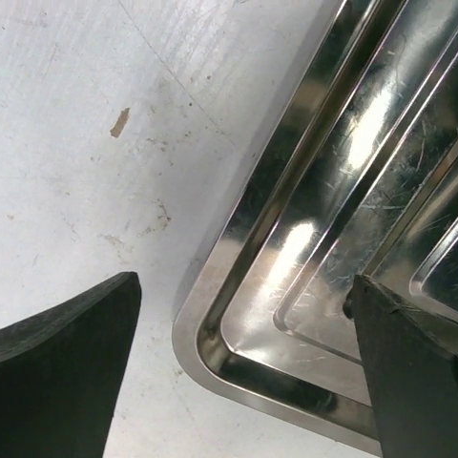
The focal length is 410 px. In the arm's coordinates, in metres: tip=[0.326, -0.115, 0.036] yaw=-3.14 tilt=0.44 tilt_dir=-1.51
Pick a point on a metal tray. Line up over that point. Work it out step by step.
Metal tray: pixel (369, 200)
Spot straight below the gripper: (249, 245)
Gap right in the image ≈ 0.049 m
Gap up in the image ≈ 0.020 m
Image right, in the arm's axes = (cos(yaw), sin(yaw)) = (cos(-3.14), sin(-3.14)) = (-1.000, -0.002)
Image up, in the arm's axes = (-sin(yaw), cos(yaw)) = (0.002, -1.000)
Move = gap right · image right + gap up · image up = 0.049 · (-1.000, -0.002) + 0.020 · (0.002, -1.000) = (-0.049, -0.020) m
Target = tip + move = (0.326, -0.115) + (-0.049, -0.020) = (0.277, -0.135) m
Distance to move = √((-0.049)² + (-0.020)²) = 0.053 m
Lined up to begin with (within 0.02 m)? 0.053 ≥ 0.02, so no
